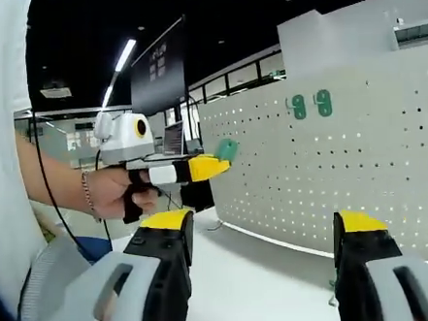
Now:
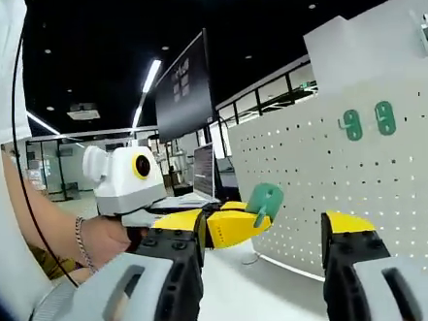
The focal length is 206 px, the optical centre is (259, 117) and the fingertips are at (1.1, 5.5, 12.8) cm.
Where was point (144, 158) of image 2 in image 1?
[142, 122]
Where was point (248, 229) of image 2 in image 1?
[215, 167]
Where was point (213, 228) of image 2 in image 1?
[192, 167]
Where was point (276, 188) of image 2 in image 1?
[234, 142]
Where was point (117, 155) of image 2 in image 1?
[123, 119]
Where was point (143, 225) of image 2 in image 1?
[141, 167]
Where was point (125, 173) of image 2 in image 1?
[130, 131]
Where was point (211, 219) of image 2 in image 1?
[191, 160]
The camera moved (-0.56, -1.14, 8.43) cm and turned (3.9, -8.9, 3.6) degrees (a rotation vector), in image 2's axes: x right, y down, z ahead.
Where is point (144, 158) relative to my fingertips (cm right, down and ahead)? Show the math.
Same point in image 1: (142, 122)
Lens distortion: too large to triangulate
Depth by eye ≈ 18.5 cm
Right of the camera ≈ -11.9 cm
Down from the camera ≈ 4.2 cm
From the fingertips = (right, down, depth) − fingertips = (-11.9, 4.2, 18.5) − (1.1, 5.5, 12.8) = (-13.0, -1.3, 5.7) cm
Between the fingers? no
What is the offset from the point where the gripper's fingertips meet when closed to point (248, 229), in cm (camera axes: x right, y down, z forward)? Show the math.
Same point in image 1: (215, 167)
Lens distortion: too large to triangulate
Depth by eye ≈ 14.1 cm
Right of the camera ≈ -0.8 cm
Down from the camera ≈ 8.6 cm
From the fingertips = (right, down, depth) − fingertips = (-0.8, 8.6, 14.1) − (1.1, 5.5, 12.8) = (-1.9, 3.1, 1.3) cm
Between the fingers? no
